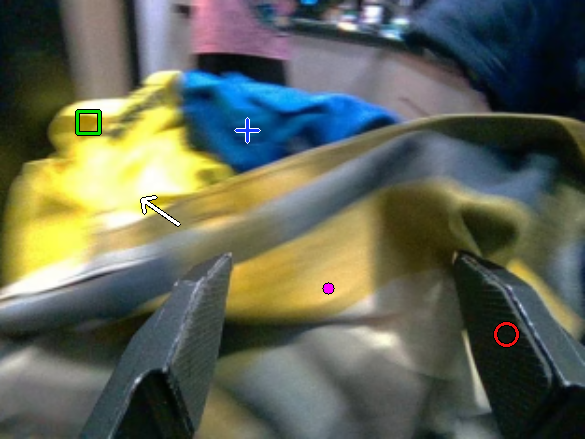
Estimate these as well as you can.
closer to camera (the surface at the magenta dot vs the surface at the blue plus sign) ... surface at the magenta dot
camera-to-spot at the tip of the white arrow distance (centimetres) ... 29.4
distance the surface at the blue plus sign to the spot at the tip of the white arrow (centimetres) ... 10.5
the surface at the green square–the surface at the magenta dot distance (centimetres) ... 29.3
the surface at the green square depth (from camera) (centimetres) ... 32.0
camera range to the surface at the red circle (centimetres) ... 7.7
